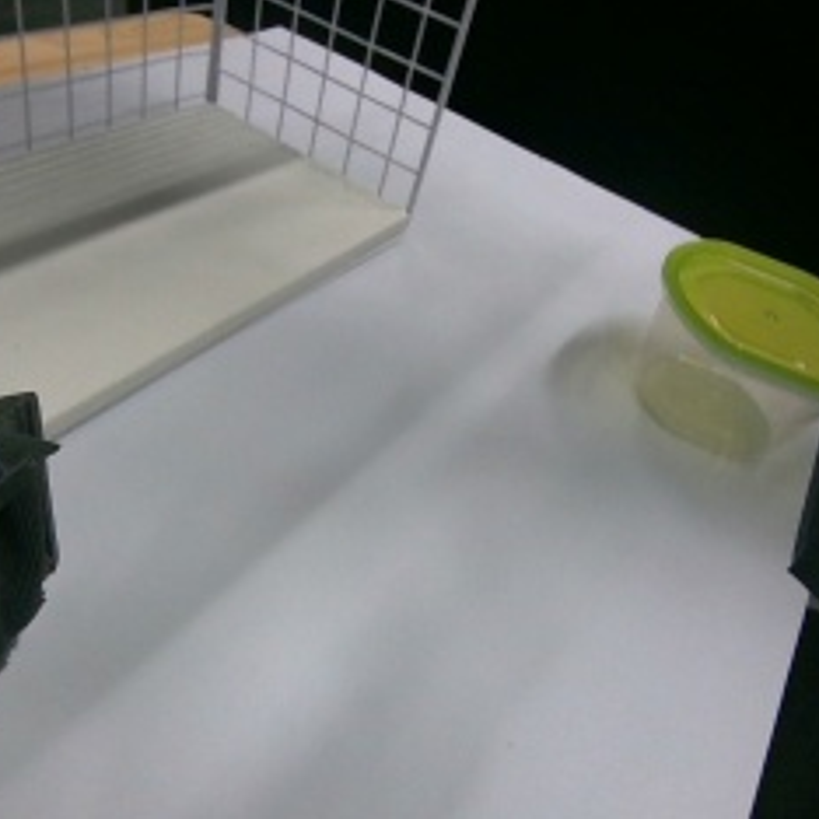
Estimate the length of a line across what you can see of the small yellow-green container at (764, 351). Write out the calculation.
Real size ≈ 9.6 cm
Edge pixels: (725, 453), (796, 270)
Apparent size = √((796 − 725)² + (453 − 270)²) = 196 px
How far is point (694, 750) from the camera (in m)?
0.242
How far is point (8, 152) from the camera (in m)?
0.375
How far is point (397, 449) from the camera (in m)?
0.310
